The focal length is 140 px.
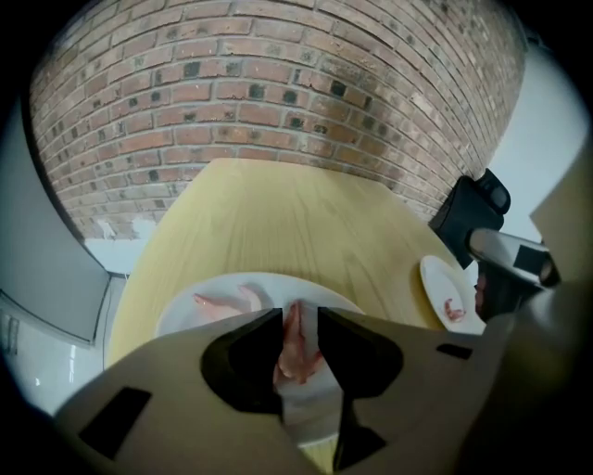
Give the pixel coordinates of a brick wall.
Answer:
(277, 83)

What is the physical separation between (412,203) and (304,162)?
2.169 feet

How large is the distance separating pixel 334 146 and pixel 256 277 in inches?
17.62

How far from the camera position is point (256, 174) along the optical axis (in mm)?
297

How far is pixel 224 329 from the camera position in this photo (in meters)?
0.061

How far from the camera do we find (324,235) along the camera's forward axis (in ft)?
0.651

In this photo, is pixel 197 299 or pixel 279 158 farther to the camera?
pixel 279 158

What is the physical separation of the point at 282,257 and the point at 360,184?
15.36 inches

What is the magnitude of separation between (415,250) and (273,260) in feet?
0.879

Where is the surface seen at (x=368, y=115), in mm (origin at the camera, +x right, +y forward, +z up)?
(212, 318, 376)

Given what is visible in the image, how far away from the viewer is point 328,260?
16.7cm

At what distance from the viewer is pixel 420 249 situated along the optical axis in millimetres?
234

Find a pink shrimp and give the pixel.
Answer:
(297, 345)

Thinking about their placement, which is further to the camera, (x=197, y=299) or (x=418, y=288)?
(x=418, y=288)

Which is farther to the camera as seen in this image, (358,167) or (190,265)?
(358,167)

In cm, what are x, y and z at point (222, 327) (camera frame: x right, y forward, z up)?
(-4.2, 6.3, -4.9)

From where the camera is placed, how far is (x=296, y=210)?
0.226 metres

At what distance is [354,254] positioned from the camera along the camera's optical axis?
183 millimetres

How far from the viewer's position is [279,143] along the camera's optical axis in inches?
13.99
